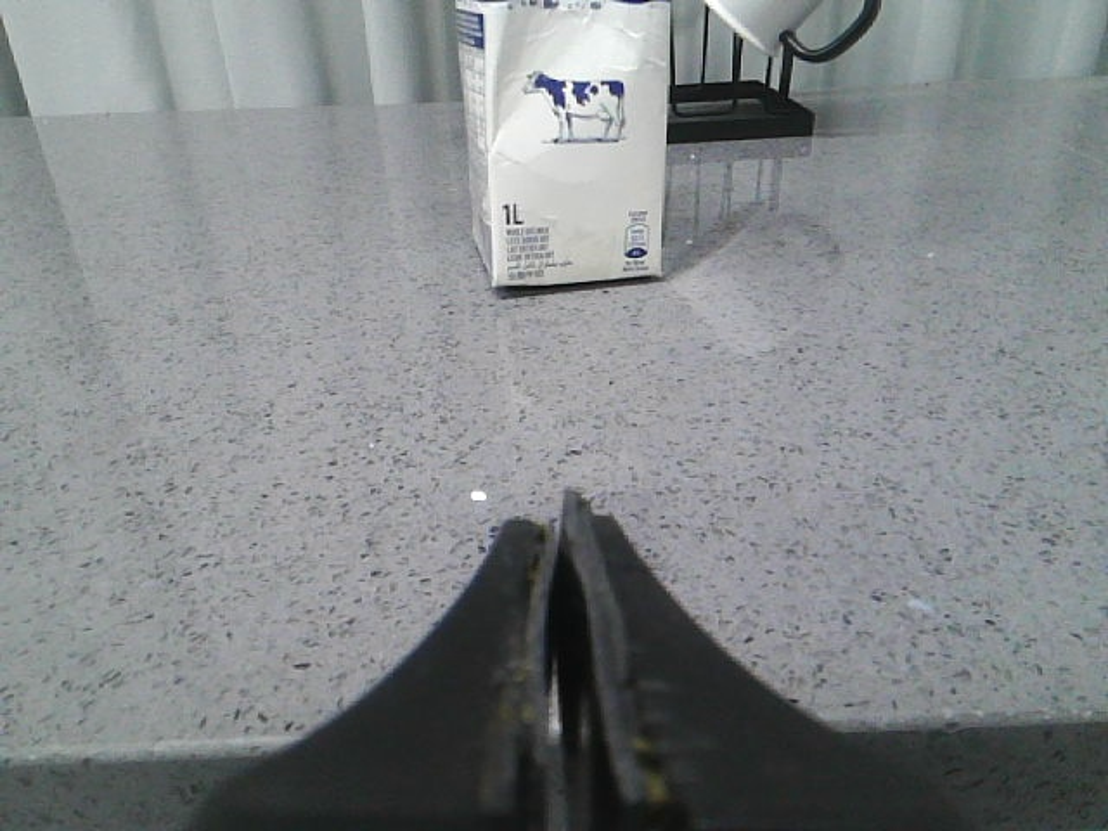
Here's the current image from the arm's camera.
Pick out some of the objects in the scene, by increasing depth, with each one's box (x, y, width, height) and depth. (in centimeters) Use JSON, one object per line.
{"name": "white milk carton", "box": [455, 0, 215, 286], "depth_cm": 32.2}
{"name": "black metal rack", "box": [668, 0, 213, 144], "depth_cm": 65.4}

